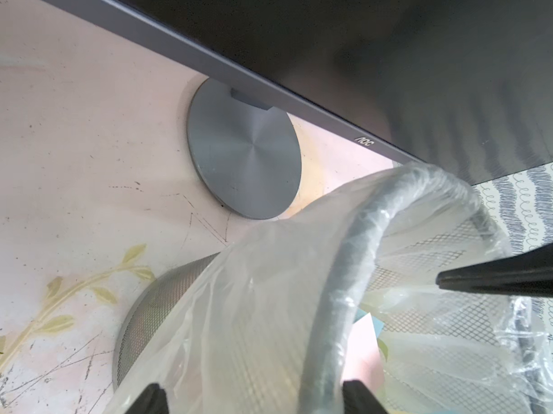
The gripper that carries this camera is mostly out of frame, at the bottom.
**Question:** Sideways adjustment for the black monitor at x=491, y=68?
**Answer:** right: 6.3in

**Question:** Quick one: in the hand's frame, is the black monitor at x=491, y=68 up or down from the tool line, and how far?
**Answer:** up: 3.3in

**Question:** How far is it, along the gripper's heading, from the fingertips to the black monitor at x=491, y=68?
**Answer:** 6.6in

